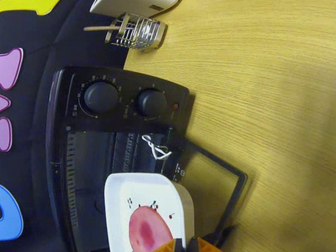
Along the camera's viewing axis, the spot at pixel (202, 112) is 291 mm out.
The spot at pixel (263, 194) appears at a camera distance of 195 mm.
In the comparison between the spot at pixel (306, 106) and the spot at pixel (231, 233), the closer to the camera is the spot at pixel (306, 106).
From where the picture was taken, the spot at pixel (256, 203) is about 198 mm away.
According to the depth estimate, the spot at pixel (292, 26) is 191 mm from the camera.
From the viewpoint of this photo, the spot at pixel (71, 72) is 188 mm away.
